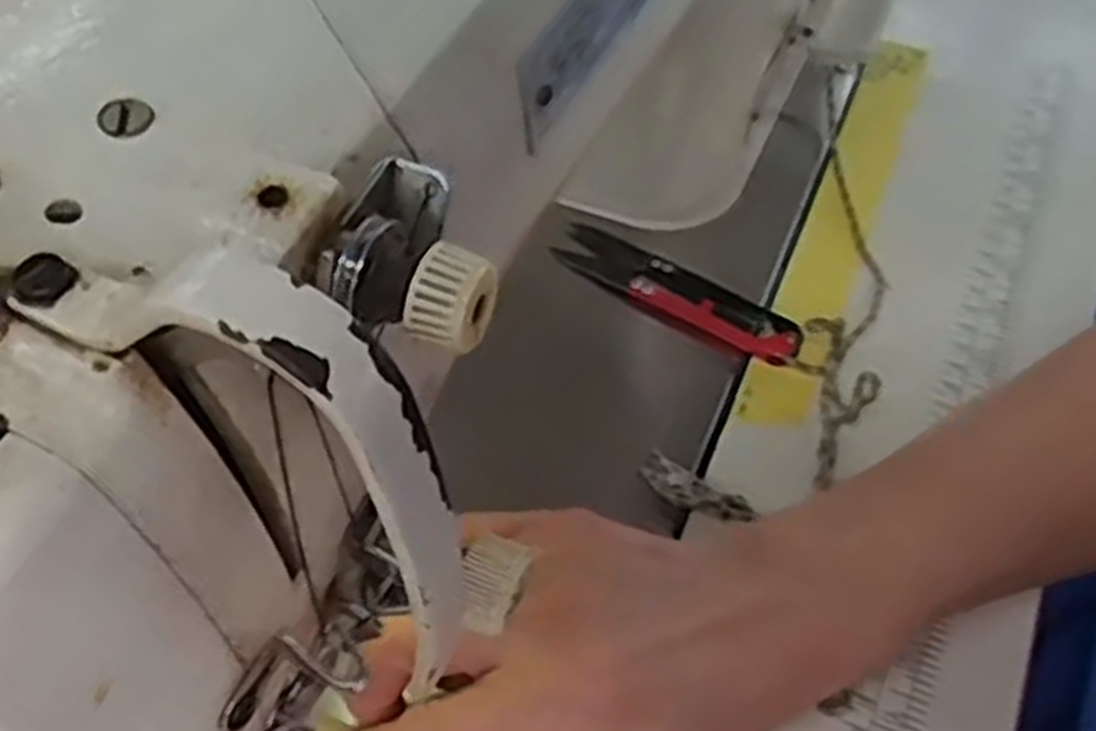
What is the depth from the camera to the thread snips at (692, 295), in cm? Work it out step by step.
Edge pixels: (566, 242), (798, 357)
Actual size across the line of sight ~ 10.0 cm
Size in the image = sqrt((798 - 566)**2 + (357 - 242)**2) = 259 px
Focal length ~ 1060 px
Depth = focal length * actual size / size in the image = 1060 * 10.0 / 259 = 40.9 cm
